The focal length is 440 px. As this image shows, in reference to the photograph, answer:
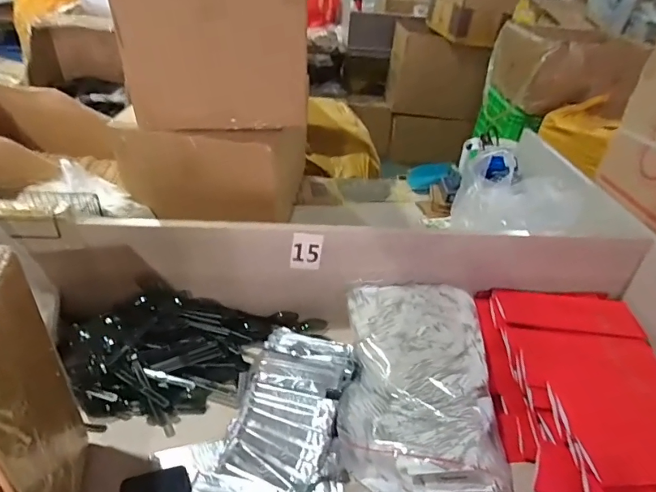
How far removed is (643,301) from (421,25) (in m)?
2.239

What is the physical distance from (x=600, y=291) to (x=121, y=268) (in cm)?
87.0

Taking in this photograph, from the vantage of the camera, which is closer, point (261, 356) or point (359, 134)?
point (261, 356)

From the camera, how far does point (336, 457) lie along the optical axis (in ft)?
1.888

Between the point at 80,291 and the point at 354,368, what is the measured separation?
44.9 cm

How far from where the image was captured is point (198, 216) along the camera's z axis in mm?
924

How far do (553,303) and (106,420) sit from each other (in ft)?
2.583

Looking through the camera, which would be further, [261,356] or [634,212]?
[634,212]

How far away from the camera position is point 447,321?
28.56 inches

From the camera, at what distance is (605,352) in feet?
2.375

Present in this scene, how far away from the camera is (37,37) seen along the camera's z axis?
1420 mm

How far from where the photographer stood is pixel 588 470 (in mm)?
546

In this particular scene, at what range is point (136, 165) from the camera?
861 mm

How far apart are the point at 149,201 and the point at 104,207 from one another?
0.275ft

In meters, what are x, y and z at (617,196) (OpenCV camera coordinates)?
(0.604, -0.101, 0.897)

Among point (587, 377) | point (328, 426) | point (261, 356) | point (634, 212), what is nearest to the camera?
point (328, 426)

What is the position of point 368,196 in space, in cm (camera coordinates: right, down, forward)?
(12.2, -14.1, 131.2)

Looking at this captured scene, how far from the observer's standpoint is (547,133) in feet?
5.883

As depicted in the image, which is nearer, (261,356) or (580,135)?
(261,356)

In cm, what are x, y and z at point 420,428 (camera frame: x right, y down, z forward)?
(12.8, 25.3, 58.2)

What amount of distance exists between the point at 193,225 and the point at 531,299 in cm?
63.3

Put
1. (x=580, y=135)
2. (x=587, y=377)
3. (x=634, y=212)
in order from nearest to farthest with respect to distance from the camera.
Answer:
(x=587, y=377)
(x=634, y=212)
(x=580, y=135)

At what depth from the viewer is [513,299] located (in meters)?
0.844
